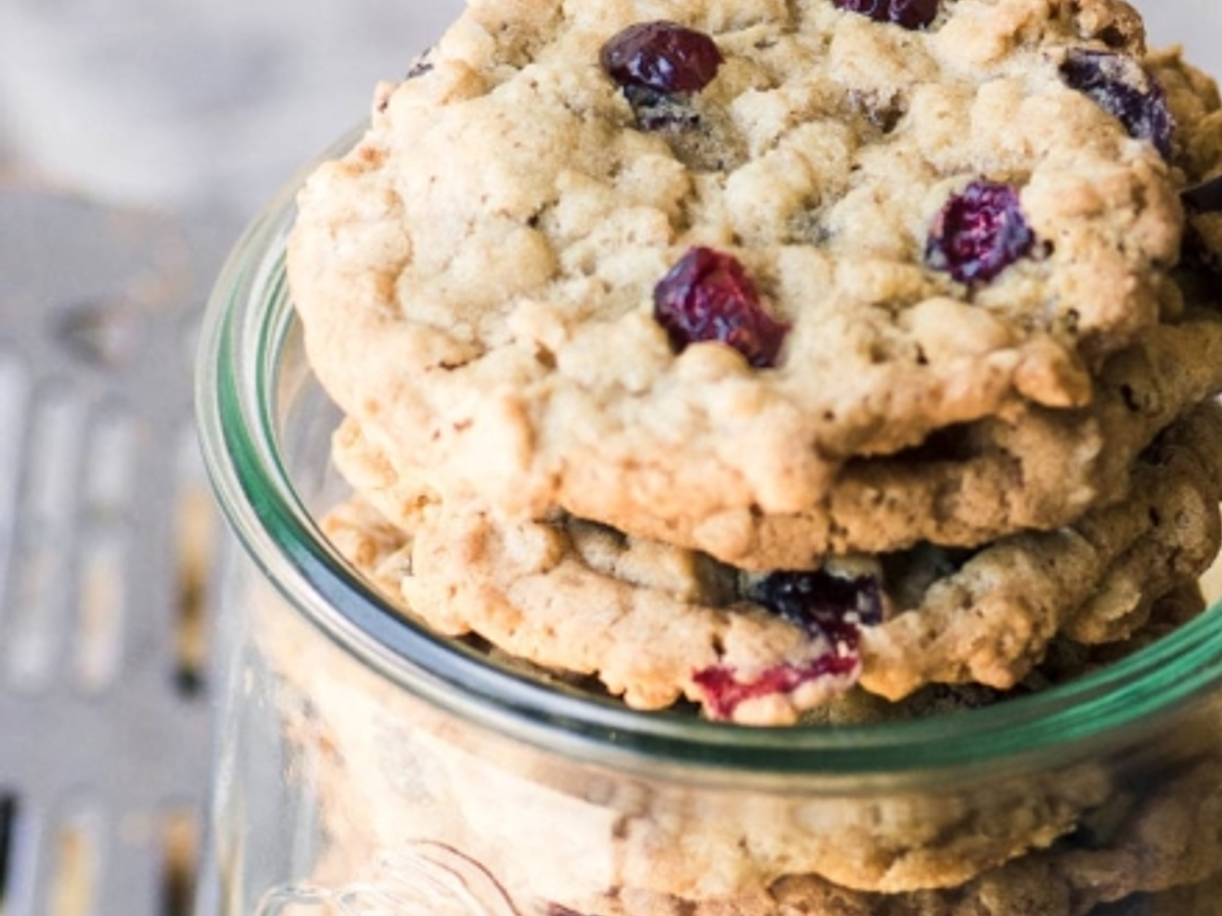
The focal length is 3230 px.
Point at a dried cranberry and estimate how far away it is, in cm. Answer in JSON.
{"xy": [769, 680], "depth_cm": 26.2}
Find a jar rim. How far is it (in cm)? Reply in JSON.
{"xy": [708, 744], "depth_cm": 26.0}
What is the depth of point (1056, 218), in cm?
27.5
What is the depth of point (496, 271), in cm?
27.7
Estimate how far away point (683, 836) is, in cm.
26.8
